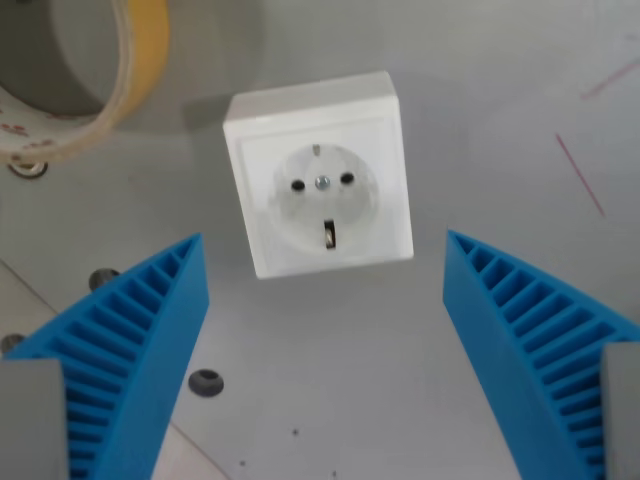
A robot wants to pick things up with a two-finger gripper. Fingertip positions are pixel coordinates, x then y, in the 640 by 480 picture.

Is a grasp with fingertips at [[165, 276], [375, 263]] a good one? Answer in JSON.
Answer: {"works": false, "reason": "slips"}

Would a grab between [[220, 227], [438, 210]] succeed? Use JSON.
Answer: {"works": true}

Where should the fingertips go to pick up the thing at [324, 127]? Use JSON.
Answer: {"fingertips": [[219, 184], [426, 154]]}

